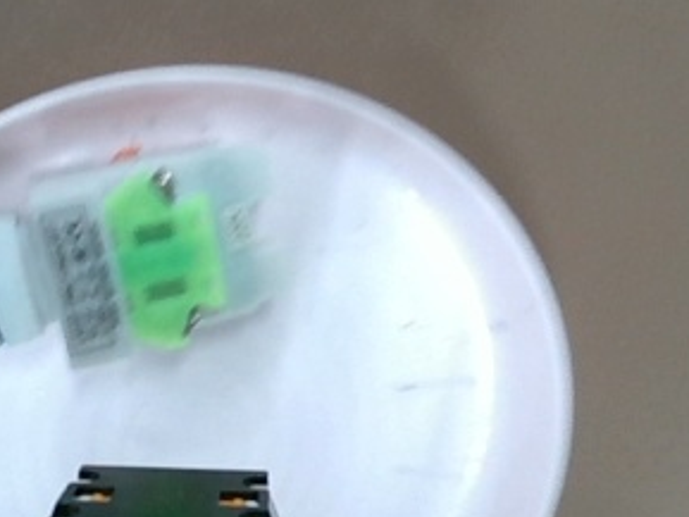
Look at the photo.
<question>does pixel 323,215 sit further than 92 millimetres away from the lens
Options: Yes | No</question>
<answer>Yes</answer>
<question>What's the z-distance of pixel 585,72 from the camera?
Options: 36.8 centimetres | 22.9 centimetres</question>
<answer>22.9 centimetres</answer>
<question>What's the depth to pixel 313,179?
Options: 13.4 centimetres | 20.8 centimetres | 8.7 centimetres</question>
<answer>20.8 centimetres</answer>
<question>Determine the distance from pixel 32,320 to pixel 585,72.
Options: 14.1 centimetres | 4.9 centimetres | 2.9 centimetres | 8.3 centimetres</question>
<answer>14.1 centimetres</answer>
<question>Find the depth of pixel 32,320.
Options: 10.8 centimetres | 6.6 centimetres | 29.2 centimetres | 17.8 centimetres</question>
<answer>17.8 centimetres</answer>
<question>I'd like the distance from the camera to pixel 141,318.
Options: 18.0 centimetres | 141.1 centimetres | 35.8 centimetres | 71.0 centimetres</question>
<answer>18.0 centimetres</answer>
